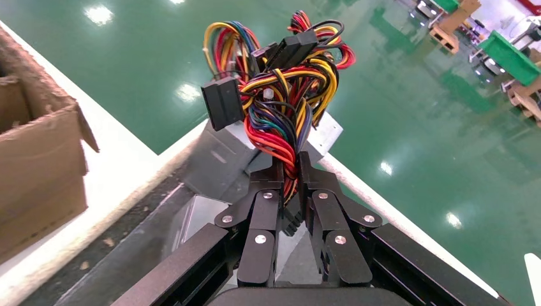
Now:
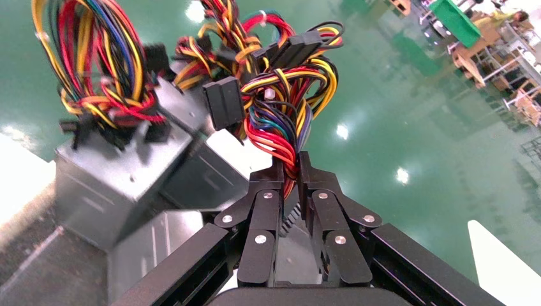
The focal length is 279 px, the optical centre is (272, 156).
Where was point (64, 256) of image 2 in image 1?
[183, 203]
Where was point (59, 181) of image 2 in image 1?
[200, 140]
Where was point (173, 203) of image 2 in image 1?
hidden
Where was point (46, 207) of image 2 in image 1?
[182, 163]
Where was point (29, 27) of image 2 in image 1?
[127, 64]
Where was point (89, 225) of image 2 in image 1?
[206, 178]
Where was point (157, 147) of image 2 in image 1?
hidden
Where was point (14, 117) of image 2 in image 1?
hidden
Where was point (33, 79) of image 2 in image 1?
[126, 103]
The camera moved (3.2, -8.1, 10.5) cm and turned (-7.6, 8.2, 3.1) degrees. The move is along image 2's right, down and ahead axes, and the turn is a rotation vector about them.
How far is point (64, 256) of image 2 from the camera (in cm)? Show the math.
Match in image 1: (183, 203)
Lens distortion: small
Without the rotation = (183, 203) rotated by (7.6, -8.2, -3.1) degrees = (140, 173)
Shift in y = 173 - 256 = -83 px
Pixels from centre = 173 - 156 = 17 px
Depth = (focal length × move down - pixels from centre × move ahead) / shift = (279 × (-8.1) - 17 × 10.5) / (-83) = (-2259.9 - 178.5) / (-83) = -2438.4 / (-83) = 29.4 cm
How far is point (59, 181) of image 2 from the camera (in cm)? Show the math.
Match in image 1: (200, 140)
Lens distortion: small
Without the rotation = (200, 140) rotated by (7.6, -8.2, -3.1) degrees = (152, 106)
Shift in x = 152 - 59 = 93 px
Pixels from centre = 152 - 272 = -120 px
Depth = (focal length × move right - pixels from centre × move ahead) / shift = (279 × 3.2 - (-120) × 10.5) / 93 = (892.8 - (-1260)) / 93 = 2152.8 / 93 = 23.1 cm
